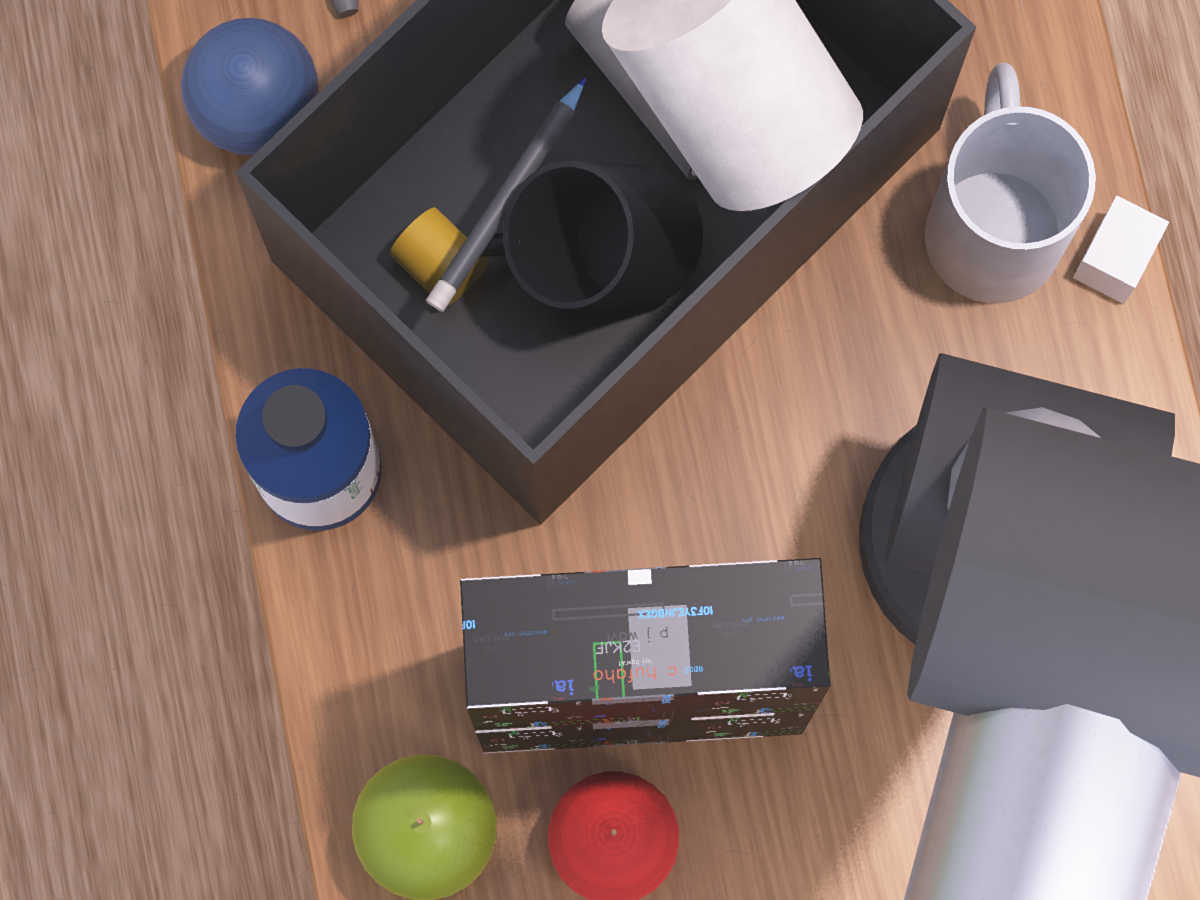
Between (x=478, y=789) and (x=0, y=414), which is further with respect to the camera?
(x=0, y=414)

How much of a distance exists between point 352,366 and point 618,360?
139 mm

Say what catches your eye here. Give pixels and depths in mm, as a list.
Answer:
- box [644, 654]: 1427 mm
- mug [1008, 198]: 1680 mm

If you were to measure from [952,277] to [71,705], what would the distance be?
2.830ft

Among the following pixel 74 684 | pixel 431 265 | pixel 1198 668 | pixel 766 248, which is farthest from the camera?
pixel 74 684

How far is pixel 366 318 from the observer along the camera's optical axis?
5.088 ft

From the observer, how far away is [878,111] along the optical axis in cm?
151.7

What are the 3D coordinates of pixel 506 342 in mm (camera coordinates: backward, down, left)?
(-1667, -56, 49)

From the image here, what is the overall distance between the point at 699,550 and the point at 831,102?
0.269 m

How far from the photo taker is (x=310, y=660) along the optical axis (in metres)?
1.638

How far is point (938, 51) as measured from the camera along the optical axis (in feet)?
4.996

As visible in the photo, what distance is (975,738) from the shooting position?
106.2 cm

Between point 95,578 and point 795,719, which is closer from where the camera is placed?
point 795,719

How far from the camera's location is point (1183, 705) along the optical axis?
1031mm

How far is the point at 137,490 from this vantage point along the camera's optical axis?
2.287 m

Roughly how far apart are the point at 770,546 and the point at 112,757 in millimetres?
759

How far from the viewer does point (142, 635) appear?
2.267m

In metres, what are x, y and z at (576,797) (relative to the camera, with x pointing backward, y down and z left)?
(-1.575, 0.172, 0.012)
